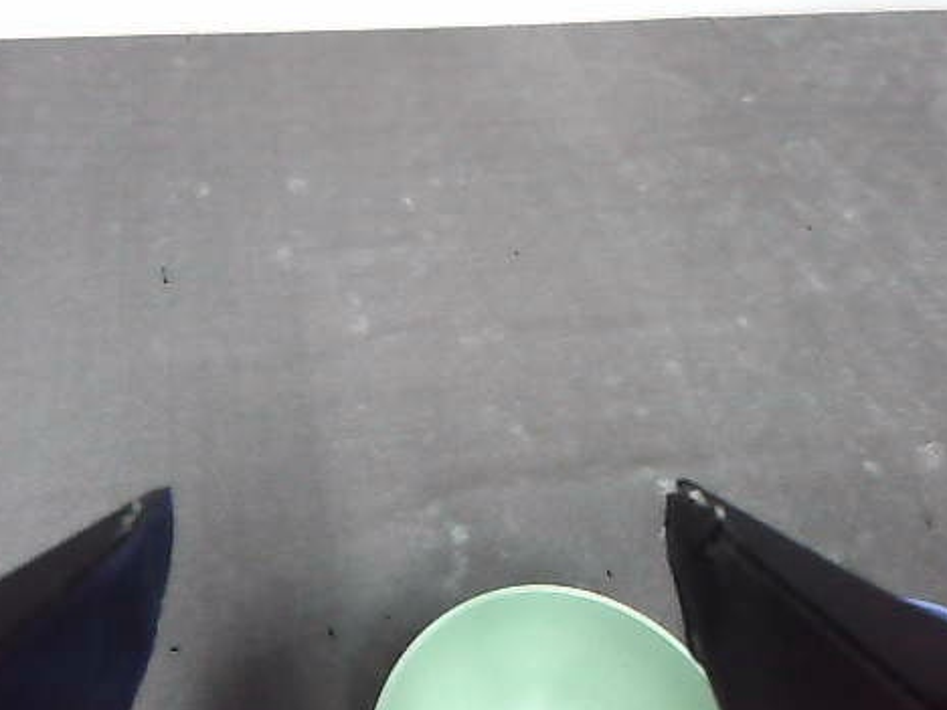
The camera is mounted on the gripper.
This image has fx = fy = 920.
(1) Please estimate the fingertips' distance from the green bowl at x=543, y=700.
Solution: 0.320 m
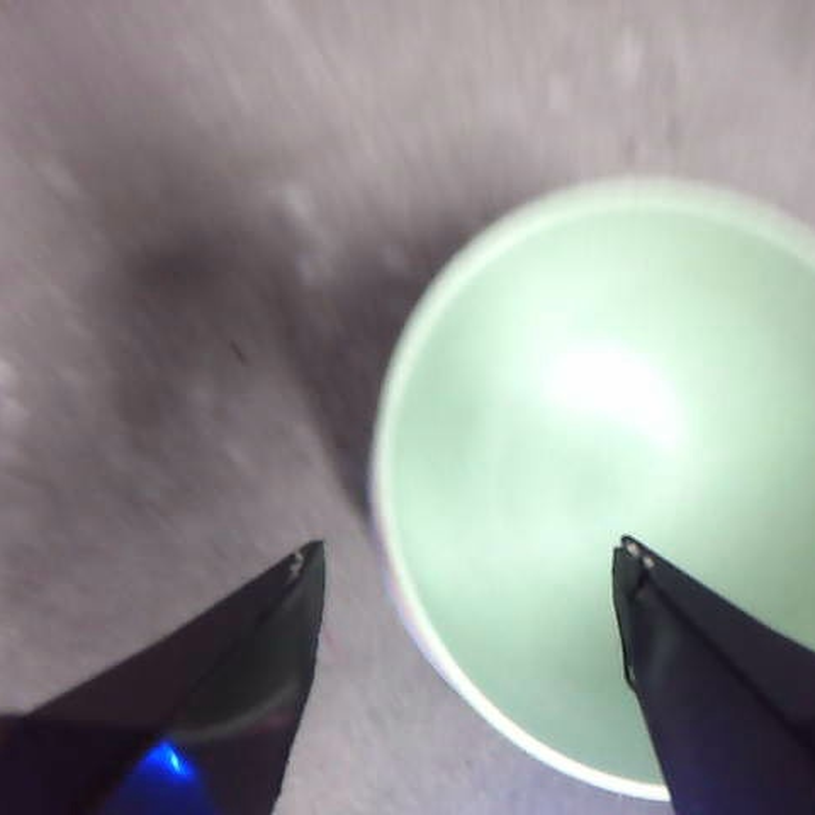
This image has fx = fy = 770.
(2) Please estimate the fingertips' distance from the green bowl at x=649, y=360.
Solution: 0.175 m
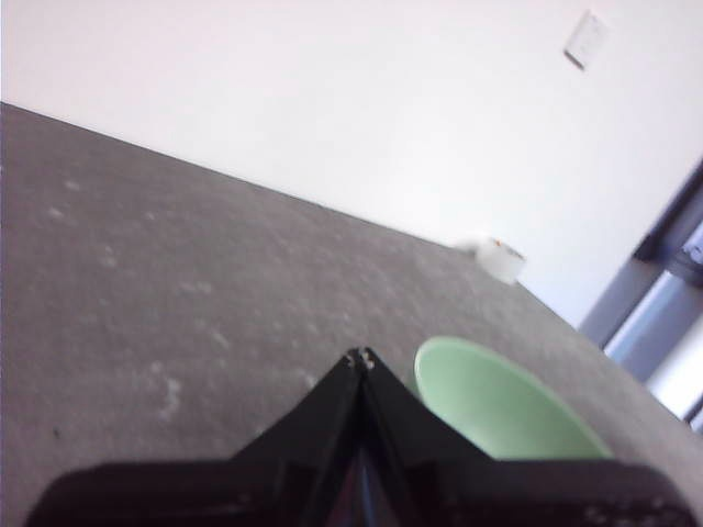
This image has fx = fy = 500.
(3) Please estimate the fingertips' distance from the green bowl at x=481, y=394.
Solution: 0.278 m
